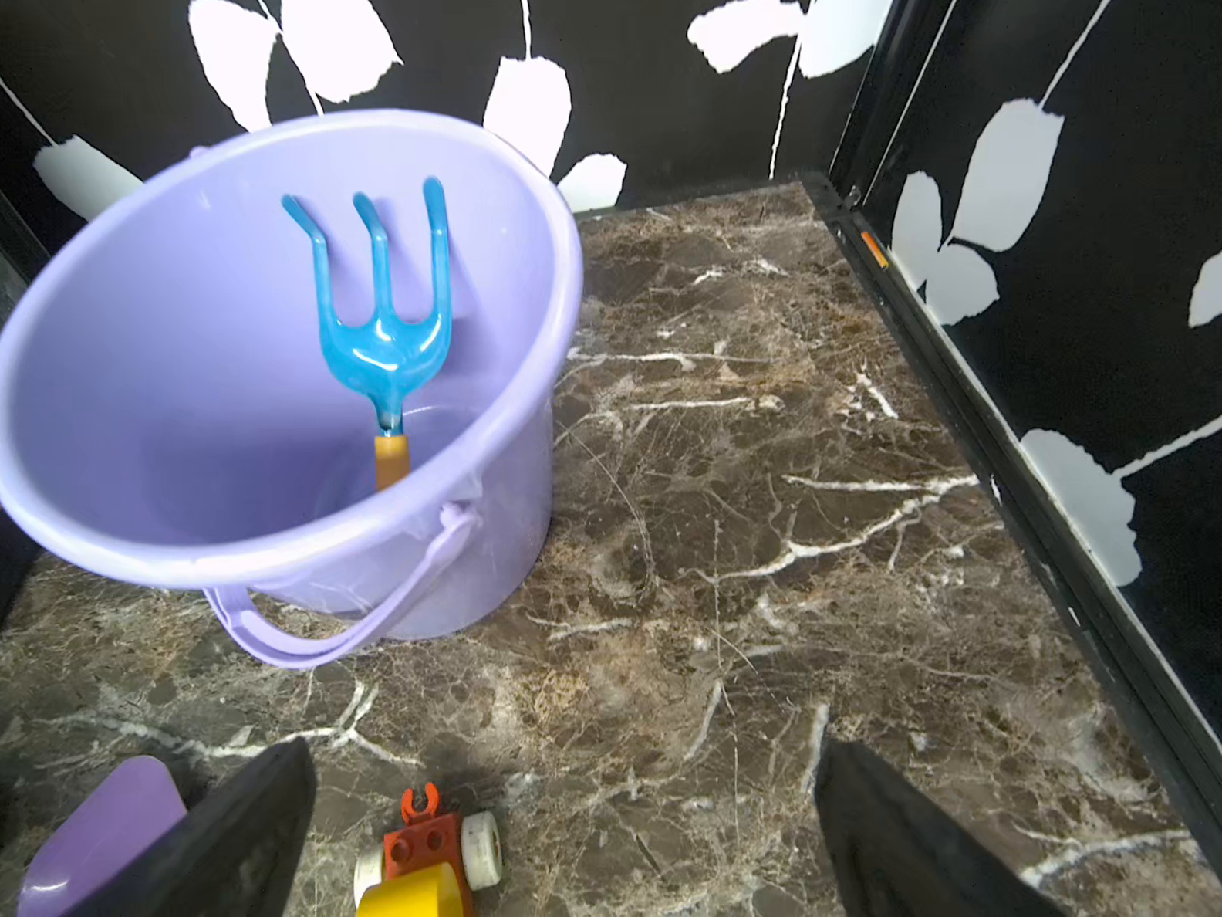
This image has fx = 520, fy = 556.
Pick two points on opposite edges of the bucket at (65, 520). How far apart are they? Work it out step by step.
Actual size ≈ 22.2 cm
Edge pixels: (237, 644), (313, 120)
Size in pixels = sqrt((313 - 237)^2 + (644 - 120)^2) = 529 px
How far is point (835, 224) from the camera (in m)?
0.456
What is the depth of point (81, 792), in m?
0.280
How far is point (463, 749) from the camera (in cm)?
27.5
